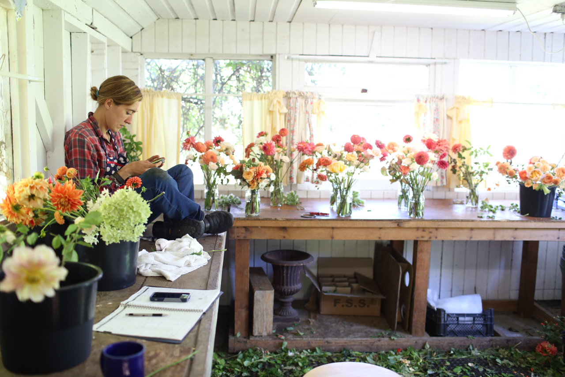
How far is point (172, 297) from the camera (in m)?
1.418
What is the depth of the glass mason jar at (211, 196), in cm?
321.8
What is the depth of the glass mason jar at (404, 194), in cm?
332.5
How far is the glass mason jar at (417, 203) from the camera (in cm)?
309.2
